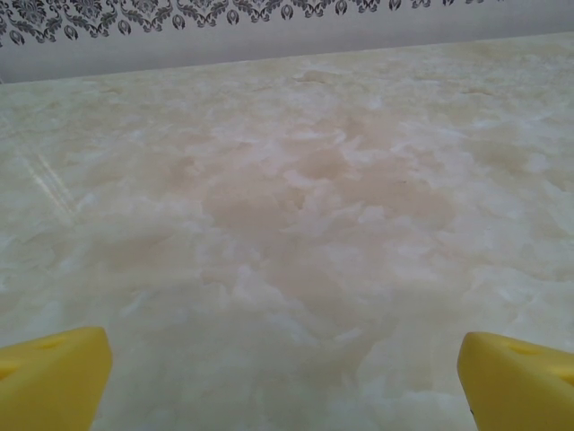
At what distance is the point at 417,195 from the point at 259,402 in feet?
0.54

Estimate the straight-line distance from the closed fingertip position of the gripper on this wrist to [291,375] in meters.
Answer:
0.08

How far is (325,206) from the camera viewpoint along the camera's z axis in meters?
0.24

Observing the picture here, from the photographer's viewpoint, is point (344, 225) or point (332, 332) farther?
point (344, 225)

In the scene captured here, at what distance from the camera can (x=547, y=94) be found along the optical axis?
31.9 cm

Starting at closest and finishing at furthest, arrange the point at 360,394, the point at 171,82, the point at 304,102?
the point at 360,394
the point at 304,102
the point at 171,82

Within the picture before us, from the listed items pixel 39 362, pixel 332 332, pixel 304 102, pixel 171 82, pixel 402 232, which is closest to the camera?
pixel 39 362

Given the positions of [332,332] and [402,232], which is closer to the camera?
[332,332]

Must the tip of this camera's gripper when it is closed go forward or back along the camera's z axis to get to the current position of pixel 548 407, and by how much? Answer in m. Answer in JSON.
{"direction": "back", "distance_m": 0.030}

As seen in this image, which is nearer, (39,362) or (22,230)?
(39,362)

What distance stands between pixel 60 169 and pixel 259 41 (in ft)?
0.85

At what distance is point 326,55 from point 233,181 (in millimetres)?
232

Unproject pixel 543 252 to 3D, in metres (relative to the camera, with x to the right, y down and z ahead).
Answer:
(0.153, 0.020, 0.204)

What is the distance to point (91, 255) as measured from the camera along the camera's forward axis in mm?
225

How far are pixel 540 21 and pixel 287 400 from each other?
1.661 ft

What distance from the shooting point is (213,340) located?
182 millimetres

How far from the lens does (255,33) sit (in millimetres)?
403

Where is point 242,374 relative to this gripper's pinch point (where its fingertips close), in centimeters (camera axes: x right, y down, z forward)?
(-1.9, 4.1, 7.5)

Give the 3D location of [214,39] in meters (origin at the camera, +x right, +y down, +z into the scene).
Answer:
(-0.077, -0.207, 0.406)

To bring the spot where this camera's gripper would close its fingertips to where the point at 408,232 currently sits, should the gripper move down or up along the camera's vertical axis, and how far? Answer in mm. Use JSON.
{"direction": "up", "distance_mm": 26}

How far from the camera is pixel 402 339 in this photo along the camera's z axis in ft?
0.57

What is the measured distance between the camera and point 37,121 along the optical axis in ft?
1.14

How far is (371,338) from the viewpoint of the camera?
6.94 inches

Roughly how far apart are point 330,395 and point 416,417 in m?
0.04

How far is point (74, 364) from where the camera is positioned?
3.13 inches

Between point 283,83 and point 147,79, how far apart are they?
15.7 cm

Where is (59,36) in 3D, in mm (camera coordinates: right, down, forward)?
(-249, -204, 391)
